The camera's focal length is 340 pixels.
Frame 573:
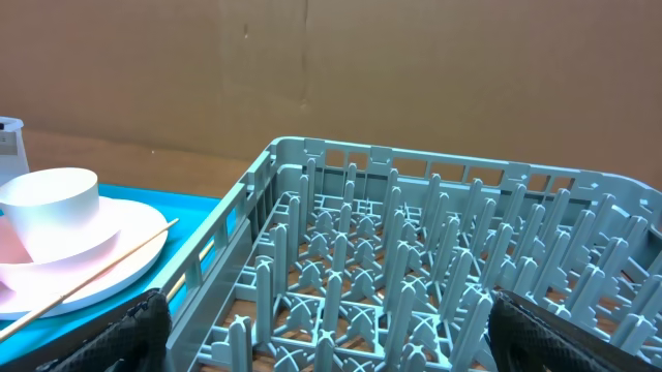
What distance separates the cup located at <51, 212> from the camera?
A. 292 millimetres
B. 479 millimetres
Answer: A
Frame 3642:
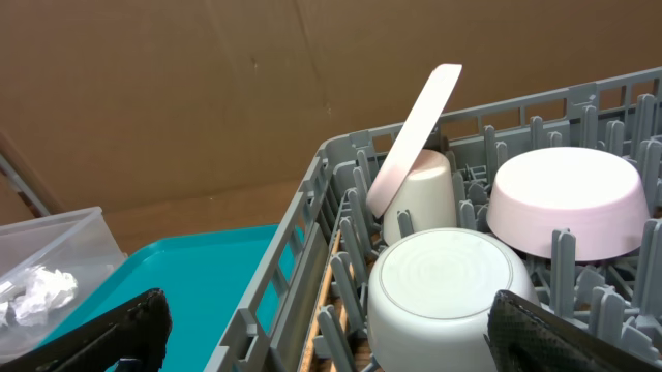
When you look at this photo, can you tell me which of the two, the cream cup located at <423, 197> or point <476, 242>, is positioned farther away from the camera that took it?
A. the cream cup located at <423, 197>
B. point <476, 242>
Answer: A
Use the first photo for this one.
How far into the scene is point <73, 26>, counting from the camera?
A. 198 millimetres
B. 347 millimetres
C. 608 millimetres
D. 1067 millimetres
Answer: C
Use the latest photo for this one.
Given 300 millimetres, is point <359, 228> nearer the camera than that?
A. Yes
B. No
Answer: B
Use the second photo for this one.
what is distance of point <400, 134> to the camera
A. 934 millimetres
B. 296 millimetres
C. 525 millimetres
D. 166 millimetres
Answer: B
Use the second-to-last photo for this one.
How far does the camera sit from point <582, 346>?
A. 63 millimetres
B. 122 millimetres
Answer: A
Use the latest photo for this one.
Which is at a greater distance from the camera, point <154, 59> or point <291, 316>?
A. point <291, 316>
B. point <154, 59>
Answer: B
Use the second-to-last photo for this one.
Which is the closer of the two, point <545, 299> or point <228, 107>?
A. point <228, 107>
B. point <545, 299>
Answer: B
